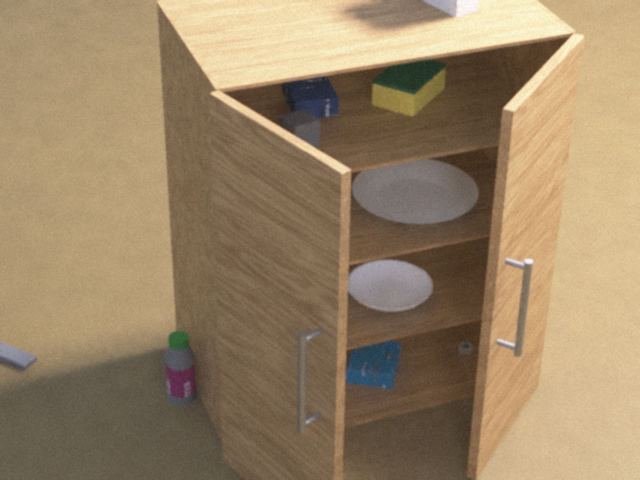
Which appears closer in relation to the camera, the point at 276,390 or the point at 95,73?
the point at 276,390

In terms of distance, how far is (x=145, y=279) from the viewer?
7.581 feet

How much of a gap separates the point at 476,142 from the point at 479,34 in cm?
14.8

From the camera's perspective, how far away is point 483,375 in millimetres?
1807

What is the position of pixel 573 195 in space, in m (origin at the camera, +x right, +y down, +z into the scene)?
(0.477, -0.084, 2.555)

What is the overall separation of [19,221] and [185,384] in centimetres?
60.9

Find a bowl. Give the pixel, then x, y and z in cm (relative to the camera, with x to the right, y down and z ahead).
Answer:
[389, 285], at (10.4, 6.8, 203.7)

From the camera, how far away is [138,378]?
2091 mm

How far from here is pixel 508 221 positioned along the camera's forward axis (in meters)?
1.69

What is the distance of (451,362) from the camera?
2125 millimetres

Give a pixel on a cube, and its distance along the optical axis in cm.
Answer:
[302, 126], 177.1 cm

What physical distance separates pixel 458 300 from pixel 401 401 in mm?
177

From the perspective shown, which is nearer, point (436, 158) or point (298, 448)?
point (298, 448)

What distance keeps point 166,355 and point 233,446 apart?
0.19 metres

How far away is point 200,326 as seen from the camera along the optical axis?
6.434 feet

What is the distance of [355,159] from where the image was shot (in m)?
1.78

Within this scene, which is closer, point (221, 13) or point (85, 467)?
point (221, 13)

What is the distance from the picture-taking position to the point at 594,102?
2868mm

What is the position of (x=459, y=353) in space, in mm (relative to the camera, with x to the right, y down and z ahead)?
(220, 179, 2144)
